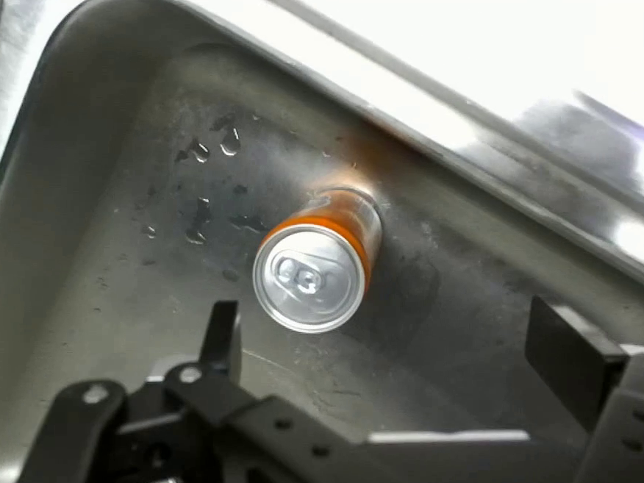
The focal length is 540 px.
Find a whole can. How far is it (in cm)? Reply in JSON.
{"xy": [316, 256], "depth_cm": 24.8}
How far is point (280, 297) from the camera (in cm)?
25.7
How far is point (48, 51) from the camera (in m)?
0.235
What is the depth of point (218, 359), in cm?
12.3
